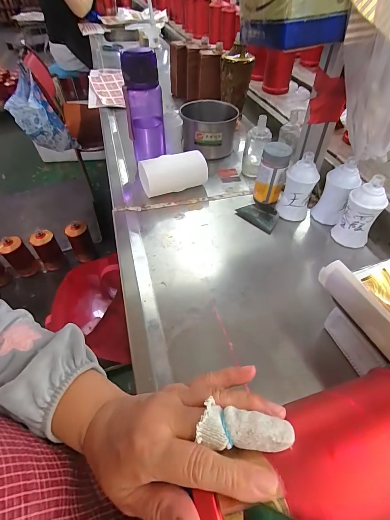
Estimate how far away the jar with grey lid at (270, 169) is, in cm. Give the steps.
Edges: (279, 141), (264, 204)
Physical size ≈ 12.5 cm
Size in the image = √((279 − 264)² + (204 − 141)²) = 65 px
Focal length ≈ 280 px
Distance from the camera = focal length × physical size / size in the image = 280 × 12.5 / 65 = 53.8 cm
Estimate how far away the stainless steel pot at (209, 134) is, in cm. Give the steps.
Edges: (209, 99), (209, 160)
Physical size ≈ 15.3 cm
Size in the image = 160 − 99 = 61 px
Distance from the camera = focal length × physical size / size in the image = 280 × 15.3 / 61 = 70.2 cm
